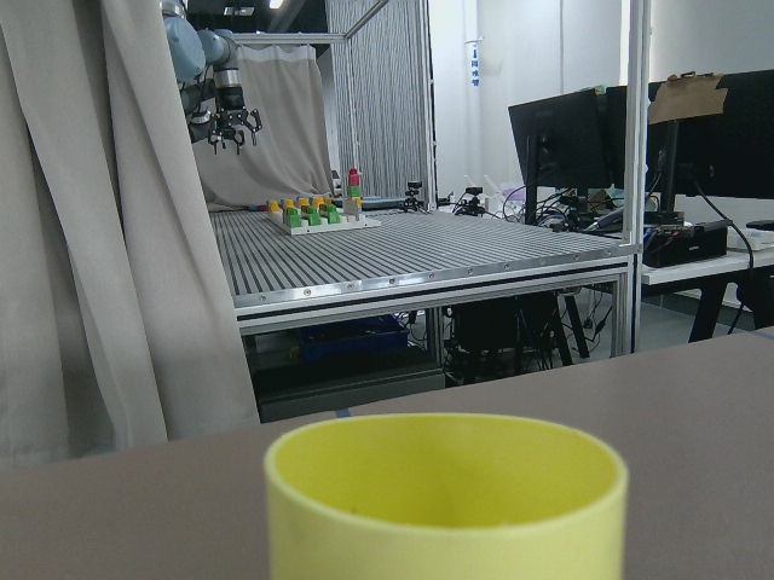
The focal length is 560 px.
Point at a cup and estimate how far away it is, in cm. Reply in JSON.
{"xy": [428, 496], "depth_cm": 14.8}
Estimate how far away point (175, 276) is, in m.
0.878
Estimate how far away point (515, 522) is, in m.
0.137
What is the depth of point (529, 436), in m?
0.136
